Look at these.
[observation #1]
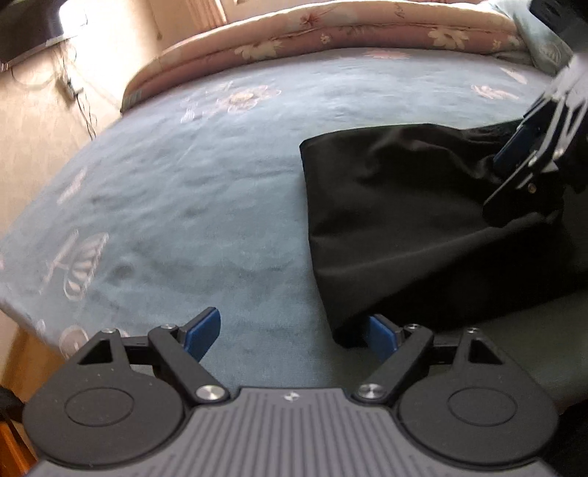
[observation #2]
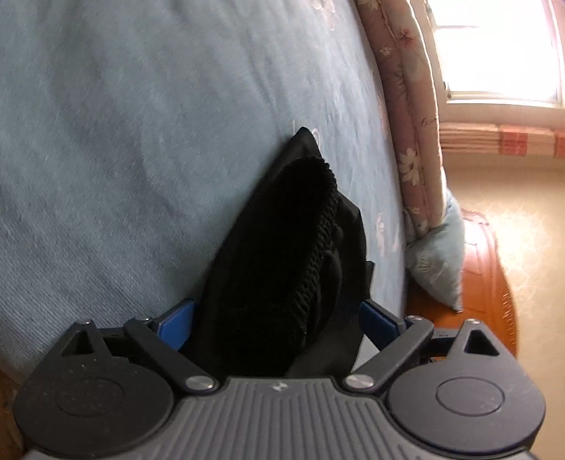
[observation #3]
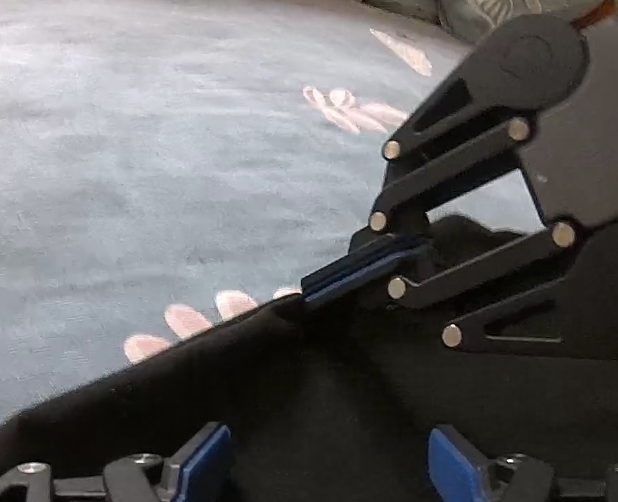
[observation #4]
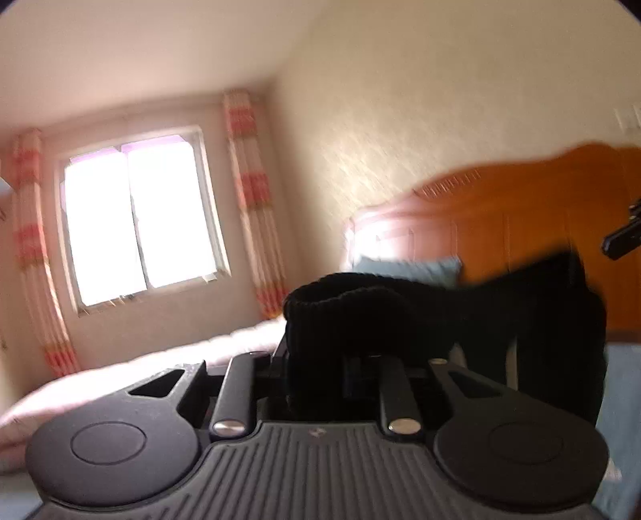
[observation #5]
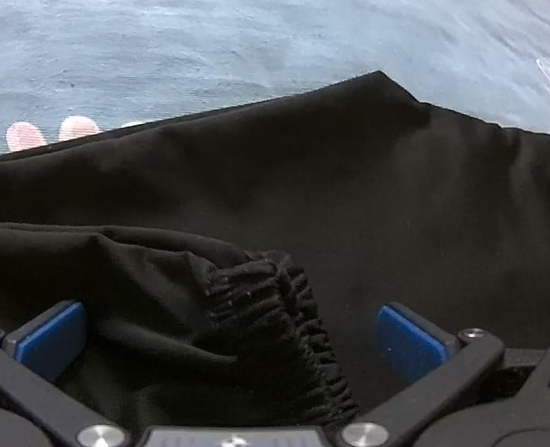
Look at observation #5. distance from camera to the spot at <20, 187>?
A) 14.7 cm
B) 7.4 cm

A

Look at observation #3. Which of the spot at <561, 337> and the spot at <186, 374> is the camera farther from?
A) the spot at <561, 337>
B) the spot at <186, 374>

B

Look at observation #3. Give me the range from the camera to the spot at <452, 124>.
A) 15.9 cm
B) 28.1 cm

A

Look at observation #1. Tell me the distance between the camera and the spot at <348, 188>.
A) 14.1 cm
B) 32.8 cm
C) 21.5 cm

C

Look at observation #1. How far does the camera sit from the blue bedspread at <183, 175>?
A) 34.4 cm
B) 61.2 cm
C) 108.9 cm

A

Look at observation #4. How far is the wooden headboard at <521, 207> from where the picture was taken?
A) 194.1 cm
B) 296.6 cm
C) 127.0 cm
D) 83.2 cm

D

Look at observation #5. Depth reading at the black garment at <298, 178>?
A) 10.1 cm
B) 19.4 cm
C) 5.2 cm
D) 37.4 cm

B

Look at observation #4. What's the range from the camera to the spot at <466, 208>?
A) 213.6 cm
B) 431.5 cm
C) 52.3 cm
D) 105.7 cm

D

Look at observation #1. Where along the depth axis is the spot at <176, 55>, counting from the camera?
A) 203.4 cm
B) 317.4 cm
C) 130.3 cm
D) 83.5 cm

D

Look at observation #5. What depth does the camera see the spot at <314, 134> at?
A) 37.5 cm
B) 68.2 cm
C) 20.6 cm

C

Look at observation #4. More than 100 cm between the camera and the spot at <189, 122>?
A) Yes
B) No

A

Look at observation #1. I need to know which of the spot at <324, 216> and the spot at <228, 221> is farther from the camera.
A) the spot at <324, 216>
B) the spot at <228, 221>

B

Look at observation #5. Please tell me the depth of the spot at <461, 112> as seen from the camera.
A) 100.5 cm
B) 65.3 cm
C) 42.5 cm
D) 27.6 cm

D

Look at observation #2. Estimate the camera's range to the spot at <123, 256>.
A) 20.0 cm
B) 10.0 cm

B

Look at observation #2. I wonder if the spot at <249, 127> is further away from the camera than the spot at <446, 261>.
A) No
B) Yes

A

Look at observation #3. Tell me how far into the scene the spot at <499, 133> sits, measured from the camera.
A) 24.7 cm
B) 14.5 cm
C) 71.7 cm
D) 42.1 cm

B

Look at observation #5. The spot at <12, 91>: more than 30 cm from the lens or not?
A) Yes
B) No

B

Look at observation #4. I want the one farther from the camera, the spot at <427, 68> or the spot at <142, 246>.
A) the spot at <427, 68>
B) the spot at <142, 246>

B

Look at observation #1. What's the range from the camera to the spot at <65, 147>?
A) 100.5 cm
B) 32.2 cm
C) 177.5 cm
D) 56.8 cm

A

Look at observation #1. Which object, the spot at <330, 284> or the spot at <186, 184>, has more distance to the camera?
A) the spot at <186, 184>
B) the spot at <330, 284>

A

